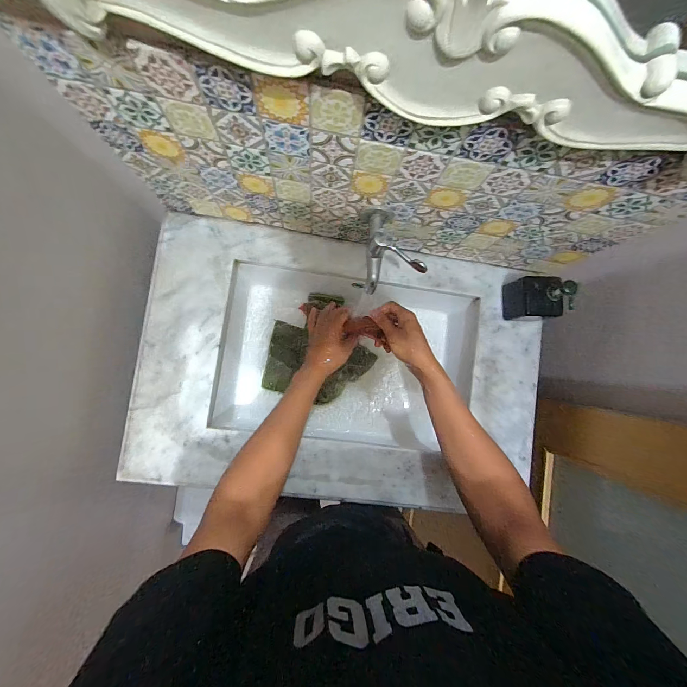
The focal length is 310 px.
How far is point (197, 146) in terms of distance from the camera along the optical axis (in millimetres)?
360

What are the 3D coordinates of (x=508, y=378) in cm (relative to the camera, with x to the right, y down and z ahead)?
(30.5, 6.5, 57.9)

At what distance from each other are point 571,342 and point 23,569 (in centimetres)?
98.3

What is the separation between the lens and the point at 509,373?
58.0 cm

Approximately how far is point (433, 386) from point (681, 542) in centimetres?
39.7

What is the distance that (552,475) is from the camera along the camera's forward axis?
0.610m

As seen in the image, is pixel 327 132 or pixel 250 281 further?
pixel 250 281

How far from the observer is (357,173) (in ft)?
1.210

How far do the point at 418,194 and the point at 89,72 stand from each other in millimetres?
342

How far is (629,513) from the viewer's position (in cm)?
49.9

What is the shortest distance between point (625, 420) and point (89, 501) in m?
0.921

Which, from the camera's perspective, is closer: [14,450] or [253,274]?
[14,450]

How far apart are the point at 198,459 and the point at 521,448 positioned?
0.565 meters

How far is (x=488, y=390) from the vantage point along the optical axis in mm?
573

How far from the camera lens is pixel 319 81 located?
25.9 cm

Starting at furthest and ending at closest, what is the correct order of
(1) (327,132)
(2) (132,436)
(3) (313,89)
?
(2) (132,436) > (1) (327,132) > (3) (313,89)

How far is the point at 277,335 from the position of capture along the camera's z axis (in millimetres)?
673

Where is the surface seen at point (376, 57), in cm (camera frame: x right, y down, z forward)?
(2.2, -19.6, 21.5)

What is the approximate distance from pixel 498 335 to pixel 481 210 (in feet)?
0.839

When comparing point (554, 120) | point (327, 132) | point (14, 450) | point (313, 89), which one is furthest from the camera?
point (14, 450)

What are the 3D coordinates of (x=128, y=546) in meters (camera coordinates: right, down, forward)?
(-0.407, 0.384, 0.594)

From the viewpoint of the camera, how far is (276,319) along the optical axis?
0.688 m
